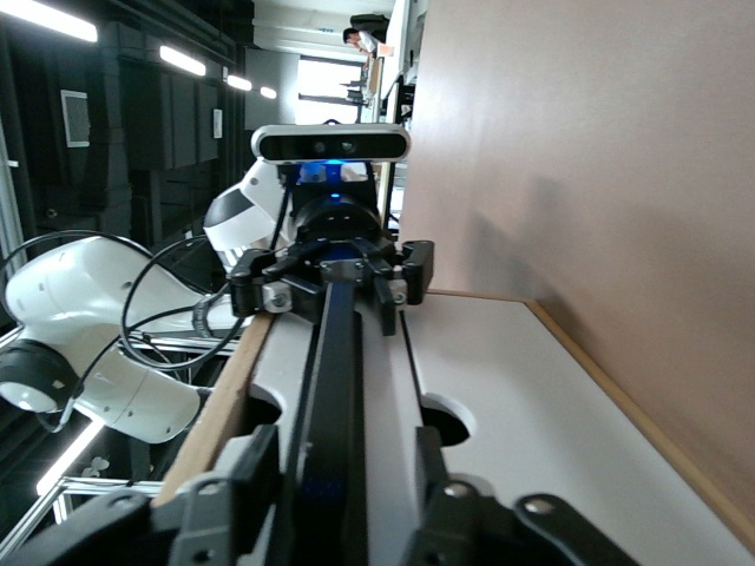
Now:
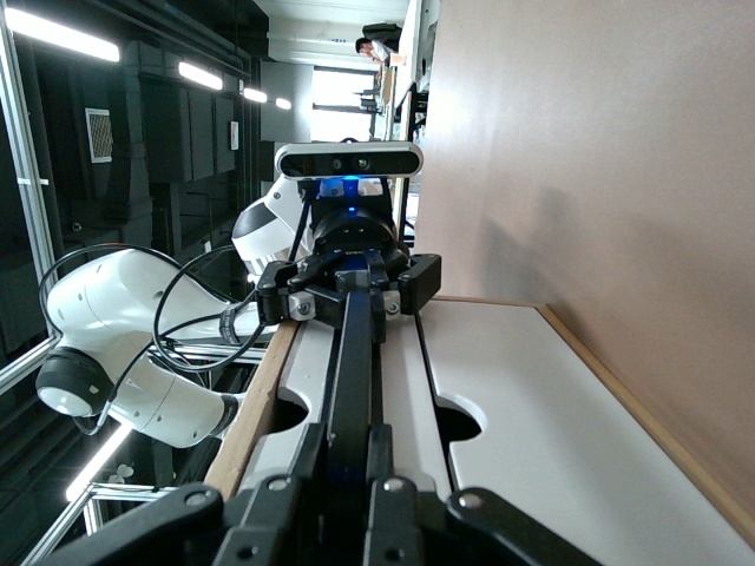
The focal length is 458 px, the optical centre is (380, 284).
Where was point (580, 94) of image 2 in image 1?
[577, 80]
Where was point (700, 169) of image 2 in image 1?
[709, 156]
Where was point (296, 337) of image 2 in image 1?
[271, 331]
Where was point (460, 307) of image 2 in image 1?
[447, 301]
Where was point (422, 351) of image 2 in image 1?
[407, 348]
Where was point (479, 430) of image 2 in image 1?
[468, 435]
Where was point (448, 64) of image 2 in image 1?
[437, 54]
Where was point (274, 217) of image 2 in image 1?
[250, 204]
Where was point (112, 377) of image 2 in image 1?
[78, 371]
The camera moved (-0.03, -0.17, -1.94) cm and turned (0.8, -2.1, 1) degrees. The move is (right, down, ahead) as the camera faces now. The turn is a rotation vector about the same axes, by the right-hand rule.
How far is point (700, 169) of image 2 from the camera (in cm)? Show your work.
In image 1: (709, 156)
Lens distortion: small
Corrected for the turn = (709, 156) rotated by (-0.8, 2.1, -1) degrees = (731, 153)
Disparity in x = 731 - 700 = 31 px
Pixels from centre = 731 - 380 = 351 px
Depth = (focal length · move right - pixels from centre · move ahead) / disparity = (458 · (-0.03) - 351 · (-1.94)) / 31 = (-13.74 - (-680.94)) / 31 = 667.2 / 31 = 21.5 cm
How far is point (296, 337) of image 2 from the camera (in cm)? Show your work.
In image 1: (271, 331)
Lens distortion: small
Corrected for the turn = (271, 331) rotated by (-0.8, 2.1, -1) degrees = (289, 339)
Disparity in x = 289 - 296 = -7 px, too small to triangulate
Estimated depth ≈ 28.6 cm
